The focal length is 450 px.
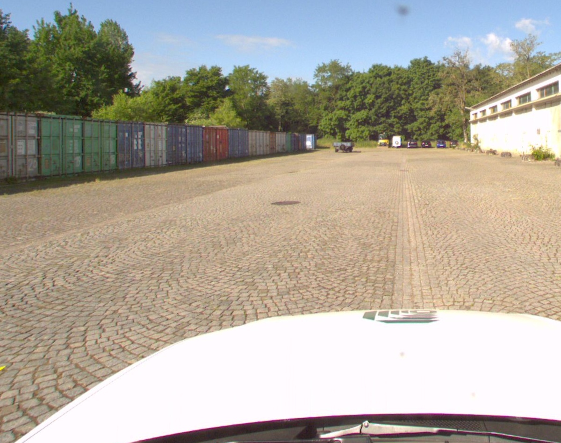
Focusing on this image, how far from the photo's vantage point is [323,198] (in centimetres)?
1213

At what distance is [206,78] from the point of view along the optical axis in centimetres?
8003

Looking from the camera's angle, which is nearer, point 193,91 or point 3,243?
point 3,243

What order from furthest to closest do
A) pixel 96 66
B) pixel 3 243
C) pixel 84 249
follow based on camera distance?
pixel 96 66 > pixel 3 243 > pixel 84 249

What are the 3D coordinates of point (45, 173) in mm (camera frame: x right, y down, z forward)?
(-8770, -2070, 20432)

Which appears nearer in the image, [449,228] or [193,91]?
[449,228]

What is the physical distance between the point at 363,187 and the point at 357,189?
0.98 metres

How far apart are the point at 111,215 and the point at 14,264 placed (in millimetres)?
4272

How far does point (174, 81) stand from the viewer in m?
77.7

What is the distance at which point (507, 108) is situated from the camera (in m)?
34.5

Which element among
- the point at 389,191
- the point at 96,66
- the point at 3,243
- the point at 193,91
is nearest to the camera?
the point at 3,243

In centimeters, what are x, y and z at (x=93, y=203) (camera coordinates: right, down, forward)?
(-453, -59, 1323)

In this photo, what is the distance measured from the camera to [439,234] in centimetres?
702

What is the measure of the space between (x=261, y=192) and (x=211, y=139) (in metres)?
22.2

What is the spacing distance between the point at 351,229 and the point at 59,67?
171 feet

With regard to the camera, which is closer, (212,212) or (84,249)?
(84,249)

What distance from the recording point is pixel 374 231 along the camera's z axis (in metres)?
7.68

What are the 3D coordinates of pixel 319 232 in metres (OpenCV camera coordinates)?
(0.69, 0.17, 7.66)

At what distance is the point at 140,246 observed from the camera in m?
7.48

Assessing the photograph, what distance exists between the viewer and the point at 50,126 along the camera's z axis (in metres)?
20.4

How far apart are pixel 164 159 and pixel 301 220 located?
2190 centimetres

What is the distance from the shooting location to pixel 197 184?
59.7ft

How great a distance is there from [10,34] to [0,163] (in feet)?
95.8
